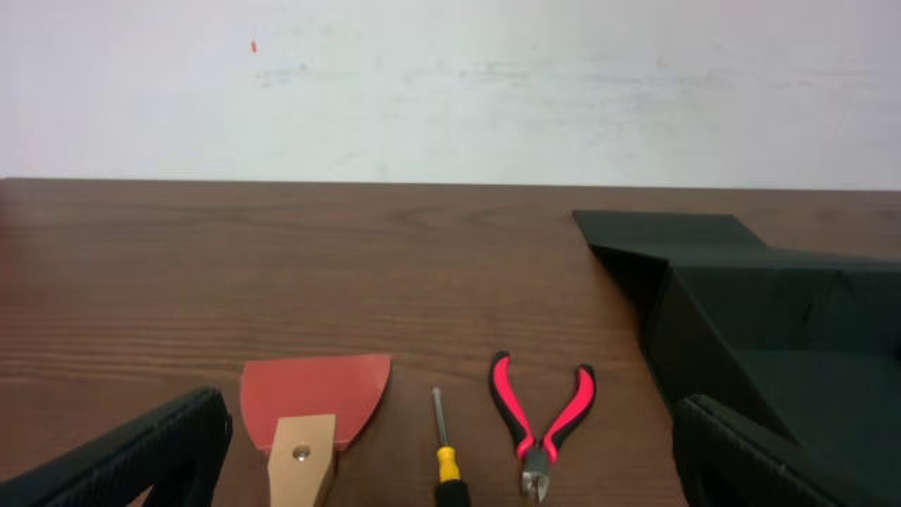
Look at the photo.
The remaining forward travel before the fingers are even with the wooden handle is 10.9 centimeters.
The end effector points straight at the wooden handle after shifting 8.6 centimeters to the left and 14.3 centimeters down.
